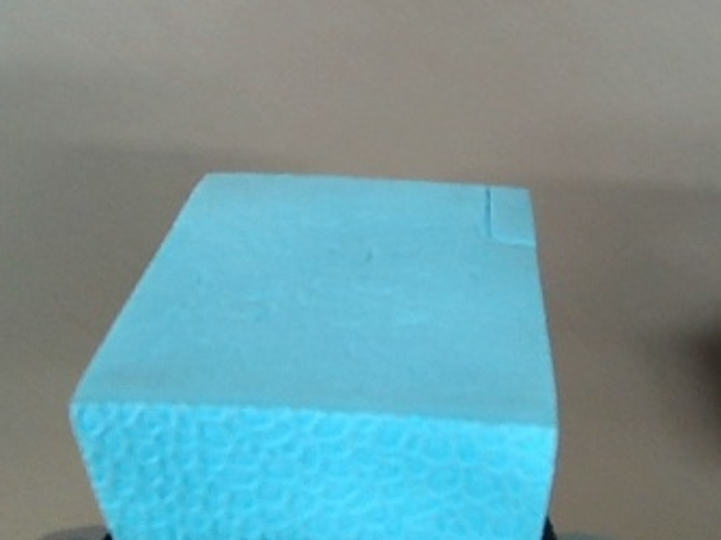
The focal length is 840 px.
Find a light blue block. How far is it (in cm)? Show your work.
Pixel: (313, 409)
Edges: (73, 424), (554, 451)
Apparent span = √((554 − 73)² + (451 − 424)²) = 482 px
True span ≈ 5.8 cm
Depth = focal length × true span ÷ apparent span = 840 × 5.8 ÷ 482 = 10.1 cm
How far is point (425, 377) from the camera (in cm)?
10.4
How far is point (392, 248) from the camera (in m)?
0.13
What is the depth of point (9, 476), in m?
0.34
